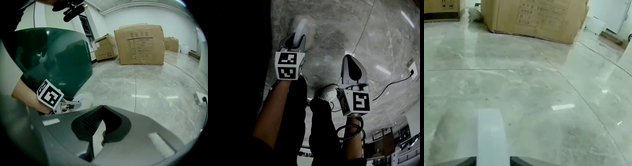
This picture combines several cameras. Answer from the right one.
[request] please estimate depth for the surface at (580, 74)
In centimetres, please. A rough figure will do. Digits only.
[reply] 46
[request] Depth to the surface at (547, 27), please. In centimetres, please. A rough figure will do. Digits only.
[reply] 70
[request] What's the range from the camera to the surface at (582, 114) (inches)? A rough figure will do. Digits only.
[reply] 11
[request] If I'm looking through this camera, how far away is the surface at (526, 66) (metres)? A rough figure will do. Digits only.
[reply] 0.38
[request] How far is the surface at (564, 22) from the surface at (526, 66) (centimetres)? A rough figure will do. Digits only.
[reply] 51
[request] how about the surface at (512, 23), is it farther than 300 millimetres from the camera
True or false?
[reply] true
